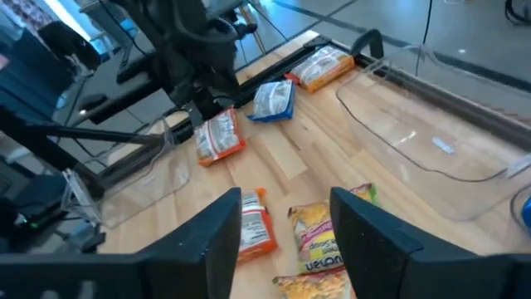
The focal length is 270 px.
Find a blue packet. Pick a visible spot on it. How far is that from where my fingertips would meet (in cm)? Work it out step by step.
Where the fingertips would meet: pixel (289, 197), depth ~ 10.9 cm
Blue packet: pixel (275, 92), depth ~ 63.8 cm
Forward = object depth - fingertip depth = 63.8 - 10.9 = 52.9 cm
Right of the fingertips ~ 2.0 cm
Down from the fingertips ~ -15.9 cm
Total distance = sqrt(forward**2 + right**2 + down**2) = sqrt(52.9**2 + 2.0**2 + (-15.9)**2) = 55.3 cm
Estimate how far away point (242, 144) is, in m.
0.591
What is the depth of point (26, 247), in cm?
70.3
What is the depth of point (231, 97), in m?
0.739
